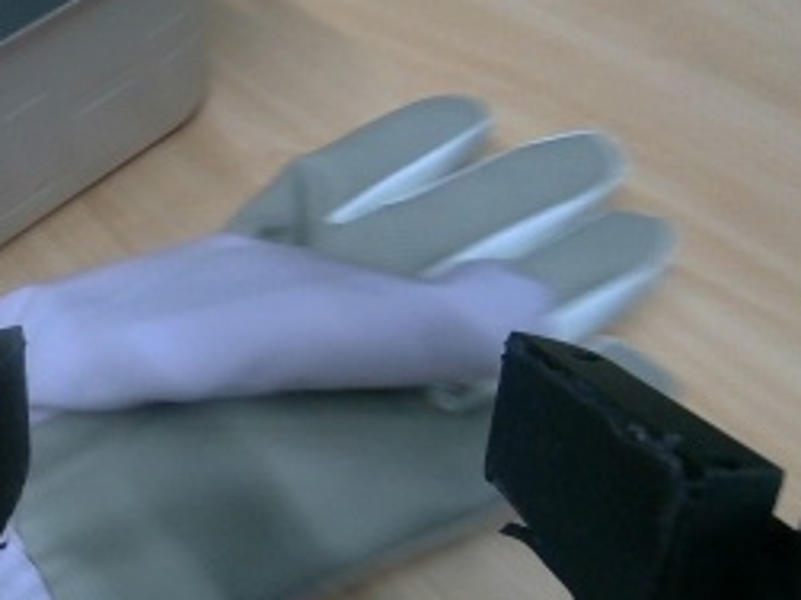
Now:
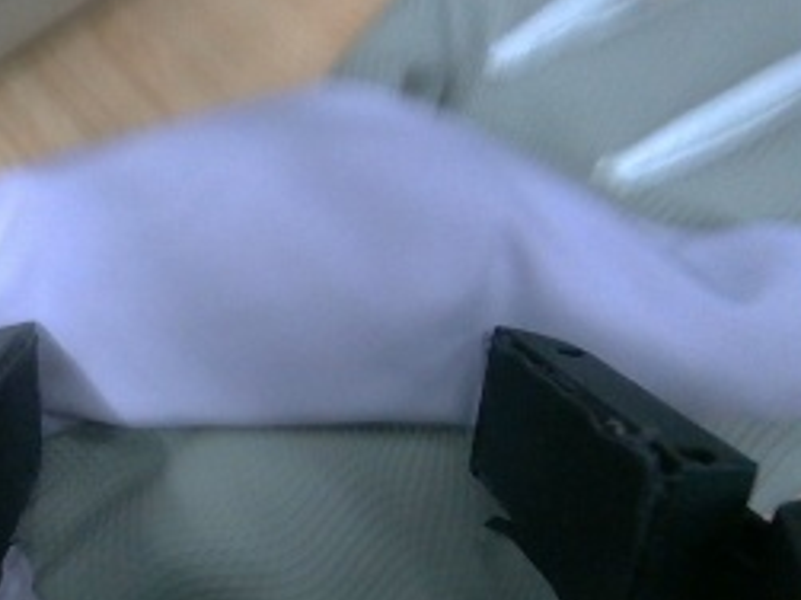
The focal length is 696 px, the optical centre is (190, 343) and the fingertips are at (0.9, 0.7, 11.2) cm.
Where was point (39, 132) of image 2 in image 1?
[49, 268]
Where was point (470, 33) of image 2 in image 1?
[319, 204]
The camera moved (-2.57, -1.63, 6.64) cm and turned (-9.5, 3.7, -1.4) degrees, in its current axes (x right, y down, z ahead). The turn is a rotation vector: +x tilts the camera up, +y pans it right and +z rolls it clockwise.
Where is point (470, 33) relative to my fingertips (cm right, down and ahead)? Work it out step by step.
In image 1: (319, 204)
Lens distortion: small
Corrected for the turn = (319, 204) rotated by (9.5, -3.7, 1.4) degrees = (283, 84)
Parallax in x = 283 − 470 = -187 px
Pixels from centre = 283 − 190 = 93 px
Depth = (focal length × move right − pixels from centre × move ahead) ÷ parallax = (696 × (-2.57) − 93 × 6.64) ÷ (-187) = (-1788.72 − 617.52) ÷ (-187) = -2406.24 ÷ (-187) = 12.9 cm
Right of the camera = (x − centre x) × depth ÷ focal length = (470 − 190) × 12.9 ÷ 696 = 5.2 cm
Down from the camera = (y − centre y) × depth ÷ focal length = (33 − 343) × 12.9 ÷ 696 = -5.7 cm
From the fingertips = (right, down, depth) − fingertips = (5.2, -5.7, 12.9) − (0.9, 0.7, 11.2) = (4.3, -6.4, 1.7) cm
Between the fingers? no
